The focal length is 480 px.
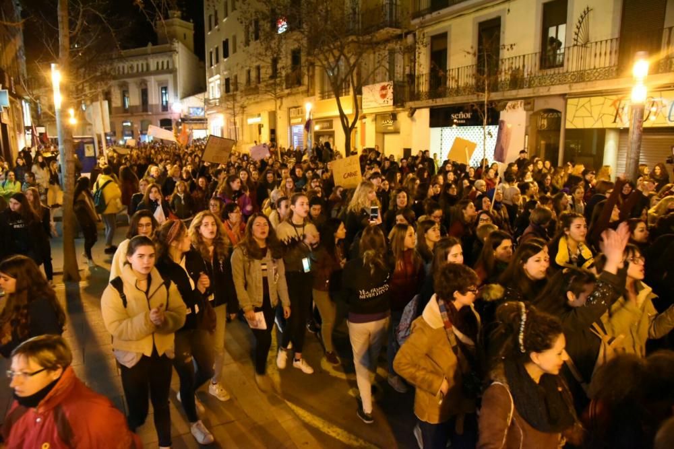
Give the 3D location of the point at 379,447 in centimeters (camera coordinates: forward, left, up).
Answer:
(400, -36, -185)

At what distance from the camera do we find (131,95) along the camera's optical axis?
69438 millimetres

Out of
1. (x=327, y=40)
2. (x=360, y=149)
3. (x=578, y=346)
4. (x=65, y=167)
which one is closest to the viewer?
(x=578, y=346)

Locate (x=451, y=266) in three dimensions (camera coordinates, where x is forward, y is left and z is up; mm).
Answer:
(3201, -759, -282)

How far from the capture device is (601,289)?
3092 mm

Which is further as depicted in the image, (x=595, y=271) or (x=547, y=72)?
(x=547, y=72)

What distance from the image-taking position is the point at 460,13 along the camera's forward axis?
19938 mm

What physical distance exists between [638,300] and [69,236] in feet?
26.8

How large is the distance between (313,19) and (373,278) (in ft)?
60.4

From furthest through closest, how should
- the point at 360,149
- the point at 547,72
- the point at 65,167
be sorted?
the point at 360,149
the point at 547,72
the point at 65,167

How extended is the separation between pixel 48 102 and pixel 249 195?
43.7 m

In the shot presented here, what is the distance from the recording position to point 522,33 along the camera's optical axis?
1769 cm

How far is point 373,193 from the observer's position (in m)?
7.14

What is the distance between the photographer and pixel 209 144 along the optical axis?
12.0 metres

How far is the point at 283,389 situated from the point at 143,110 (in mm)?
70902

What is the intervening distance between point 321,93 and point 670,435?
29.3 metres

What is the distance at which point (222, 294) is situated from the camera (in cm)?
474

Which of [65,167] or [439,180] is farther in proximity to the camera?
[439,180]

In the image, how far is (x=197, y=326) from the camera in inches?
159

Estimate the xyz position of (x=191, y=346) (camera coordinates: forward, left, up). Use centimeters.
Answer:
(411, 124, -104)

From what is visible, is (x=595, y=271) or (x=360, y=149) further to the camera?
(x=360, y=149)

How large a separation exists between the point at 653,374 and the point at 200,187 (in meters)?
9.65

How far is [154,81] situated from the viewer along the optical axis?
65.9m
